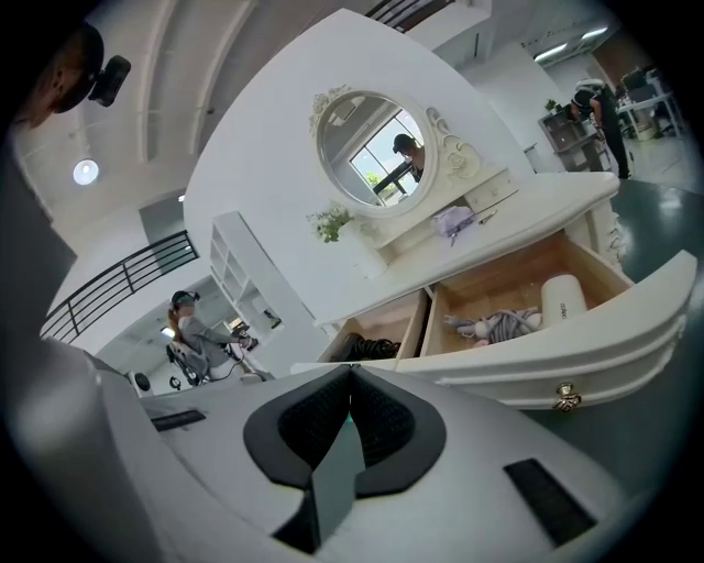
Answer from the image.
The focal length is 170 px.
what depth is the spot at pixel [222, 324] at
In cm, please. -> 294.2 cm.
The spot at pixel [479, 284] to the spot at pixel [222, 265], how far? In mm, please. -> 2011 mm.
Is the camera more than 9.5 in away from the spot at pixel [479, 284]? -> Yes.
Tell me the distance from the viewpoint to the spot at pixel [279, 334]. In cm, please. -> 122.8 cm.
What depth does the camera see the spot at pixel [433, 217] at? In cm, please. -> 52.2 cm.
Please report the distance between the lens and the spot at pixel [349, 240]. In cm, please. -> 62.9 cm.
